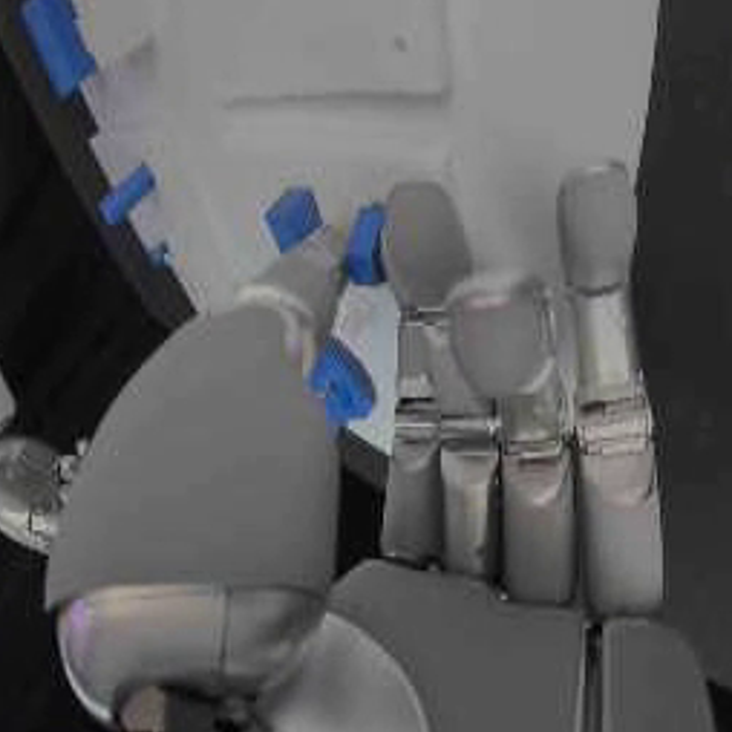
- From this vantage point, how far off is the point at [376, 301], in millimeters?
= 183
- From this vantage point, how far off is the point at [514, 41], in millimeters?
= 76
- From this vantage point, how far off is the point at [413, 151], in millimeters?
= 109
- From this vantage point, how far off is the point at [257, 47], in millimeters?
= 115
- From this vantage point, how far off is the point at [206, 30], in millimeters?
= 126
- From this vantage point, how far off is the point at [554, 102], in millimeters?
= 80
